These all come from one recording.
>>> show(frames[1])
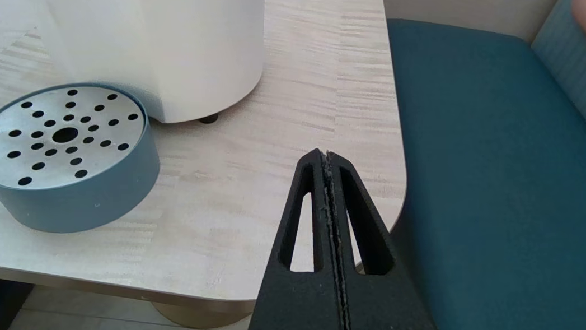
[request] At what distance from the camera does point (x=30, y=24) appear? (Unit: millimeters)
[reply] around 473 millimetres
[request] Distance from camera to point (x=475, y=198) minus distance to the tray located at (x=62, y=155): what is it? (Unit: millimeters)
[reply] around 436 millimetres
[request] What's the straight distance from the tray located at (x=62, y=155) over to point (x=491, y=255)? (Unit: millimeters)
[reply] around 630 millimetres
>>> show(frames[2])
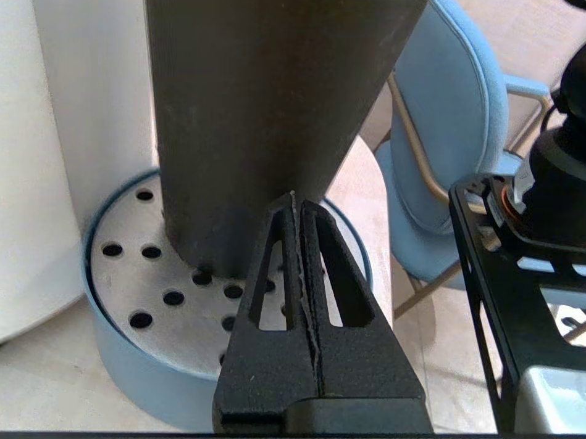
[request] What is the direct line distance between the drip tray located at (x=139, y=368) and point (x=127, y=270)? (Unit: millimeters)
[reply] around 39 millimetres
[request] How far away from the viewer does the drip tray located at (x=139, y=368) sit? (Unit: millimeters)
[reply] around 147 millimetres
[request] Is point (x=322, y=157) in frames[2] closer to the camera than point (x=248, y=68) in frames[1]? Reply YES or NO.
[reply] YES
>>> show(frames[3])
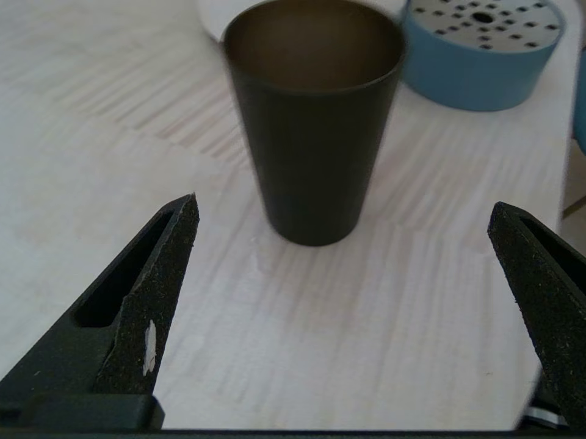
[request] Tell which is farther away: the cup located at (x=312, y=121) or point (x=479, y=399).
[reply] point (x=479, y=399)
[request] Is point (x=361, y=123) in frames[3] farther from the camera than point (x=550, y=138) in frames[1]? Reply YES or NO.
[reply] NO
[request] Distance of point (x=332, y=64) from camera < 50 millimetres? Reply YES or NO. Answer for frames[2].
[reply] NO
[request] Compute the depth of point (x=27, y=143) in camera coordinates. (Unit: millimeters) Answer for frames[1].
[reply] around 261 millimetres
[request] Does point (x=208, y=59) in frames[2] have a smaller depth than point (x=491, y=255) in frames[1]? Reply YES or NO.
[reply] YES
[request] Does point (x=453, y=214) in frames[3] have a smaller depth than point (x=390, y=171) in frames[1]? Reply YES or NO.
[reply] YES
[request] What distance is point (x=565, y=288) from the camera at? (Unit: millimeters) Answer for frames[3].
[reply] around 89 millimetres
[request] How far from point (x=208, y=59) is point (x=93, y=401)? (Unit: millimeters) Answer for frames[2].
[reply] around 153 millimetres
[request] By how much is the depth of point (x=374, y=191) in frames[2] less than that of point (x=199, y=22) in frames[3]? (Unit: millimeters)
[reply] 111 millimetres
